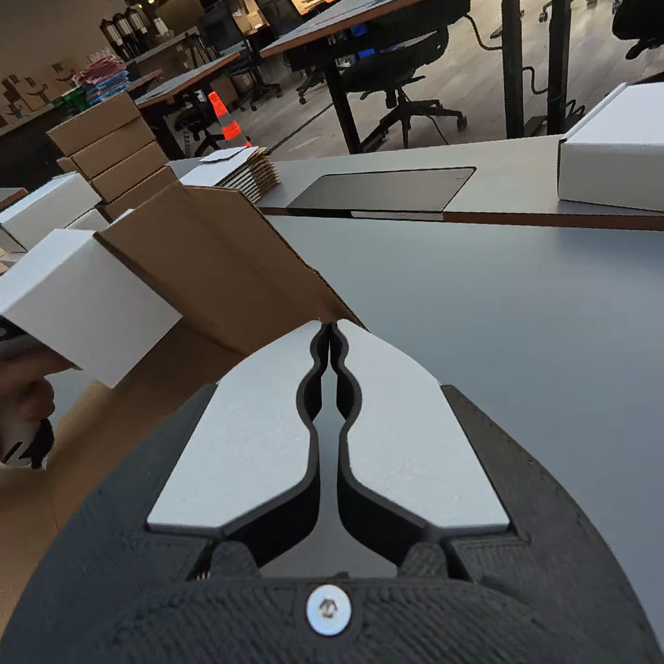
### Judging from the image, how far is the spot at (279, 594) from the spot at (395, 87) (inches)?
103.7

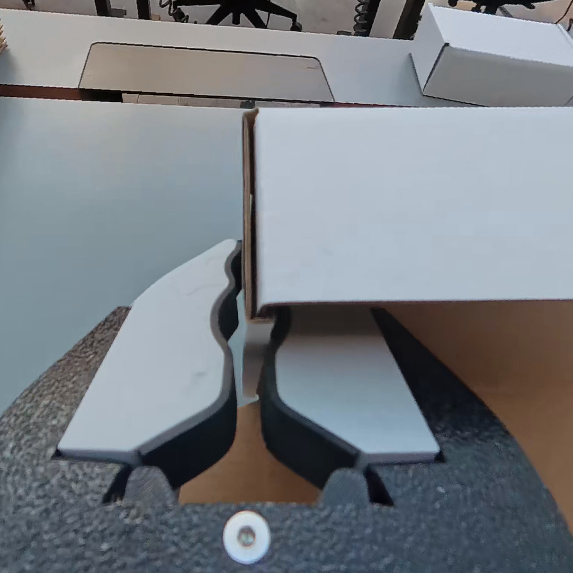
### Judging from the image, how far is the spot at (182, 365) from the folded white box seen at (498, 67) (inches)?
18.5

